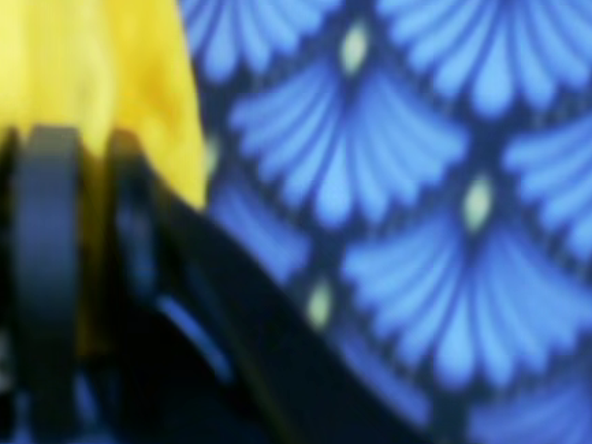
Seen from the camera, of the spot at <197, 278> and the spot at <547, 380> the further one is the spot at <547, 380>.
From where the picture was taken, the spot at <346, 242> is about 11.9 cm away.
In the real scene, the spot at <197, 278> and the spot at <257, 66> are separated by 4.6 cm, point to point.
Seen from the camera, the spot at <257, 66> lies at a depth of 12.0 cm.
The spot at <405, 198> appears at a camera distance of 11.9 cm.
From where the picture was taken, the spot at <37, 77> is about 11.2 cm away.
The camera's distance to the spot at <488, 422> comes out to 11.8 cm.
